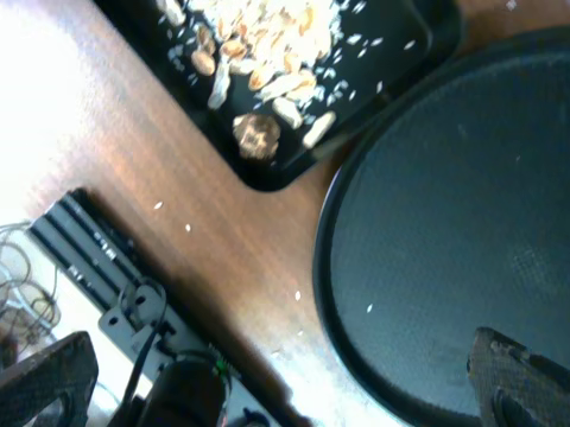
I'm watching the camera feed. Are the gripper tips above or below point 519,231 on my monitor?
Below.
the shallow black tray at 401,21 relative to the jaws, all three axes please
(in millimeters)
Right: 87mm, then up: 76mm, then forward: 251mm.
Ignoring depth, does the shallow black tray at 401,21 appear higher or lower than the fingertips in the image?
Higher.
